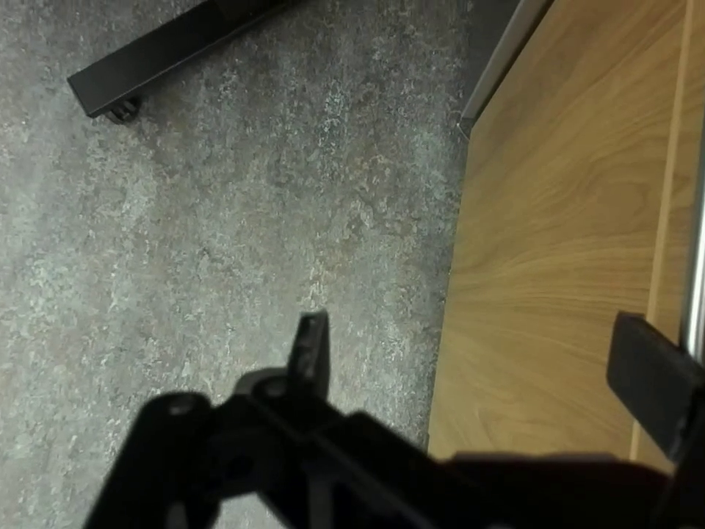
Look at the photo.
The surface at [218, 361] is how far from the camera, in cm? -> 88.9 cm
Not the pixel distance, the real one: how far is the surface at [36, 484] from the surface at [218, 361], in cm? -> 35.2 cm
Give me the range from the camera to the surface at [504, 461]. (in cm) -> 9.6 cm
The surface at [100, 163] — depth, in cm? -> 91.5 cm
Does the gap between the lens and the surface at [317, 225] exceed 200 cm? -> No
From where this photo was taken, how far away is the surface at [36, 484], in cm? -> 88.5 cm
